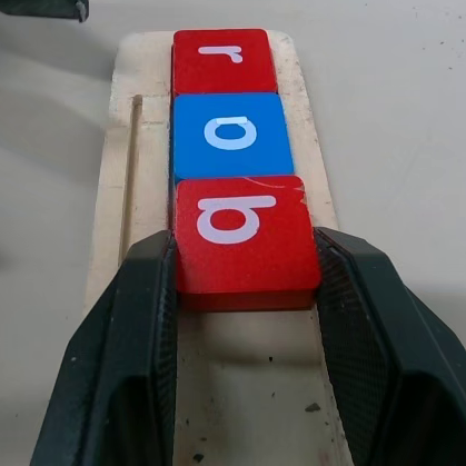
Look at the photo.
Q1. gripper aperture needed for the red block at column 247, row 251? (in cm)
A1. 2.9

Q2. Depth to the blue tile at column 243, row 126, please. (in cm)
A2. 12.2

